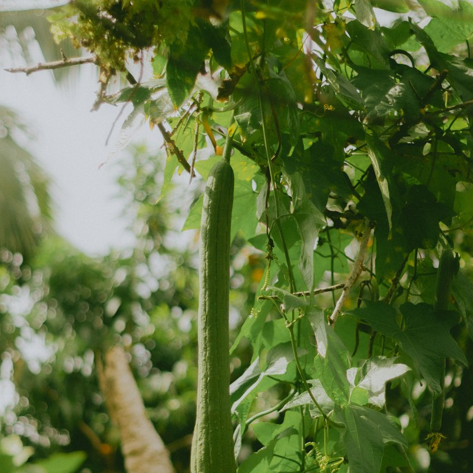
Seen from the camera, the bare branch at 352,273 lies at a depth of 95.4 centimeters.
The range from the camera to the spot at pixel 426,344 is 91.2 centimeters.
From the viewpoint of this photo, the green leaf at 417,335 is 92.0 centimeters away.
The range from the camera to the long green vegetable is 85.8 centimeters.
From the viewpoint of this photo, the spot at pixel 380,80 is 90.9 centimeters away.
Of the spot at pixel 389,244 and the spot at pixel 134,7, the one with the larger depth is the spot at pixel 389,244.
